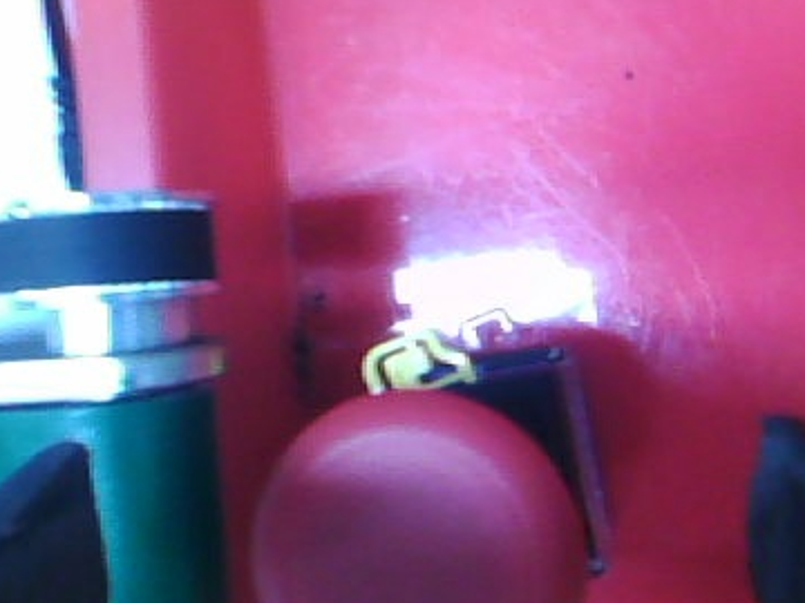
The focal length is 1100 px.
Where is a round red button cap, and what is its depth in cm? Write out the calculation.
Position in the image: (419, 559)
Opposite edges: (253, 563), (584, 563)
Size in pixels = 584 − 253 = 331 px
Real size ≈ 3.8 cm
Depth = focal length × real size ÷ size in pixels = 1100 × 3.8 ÷ 331 = 12.6 cm
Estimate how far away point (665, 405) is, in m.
0.190
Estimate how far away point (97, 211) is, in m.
0.140
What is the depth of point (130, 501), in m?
0.139
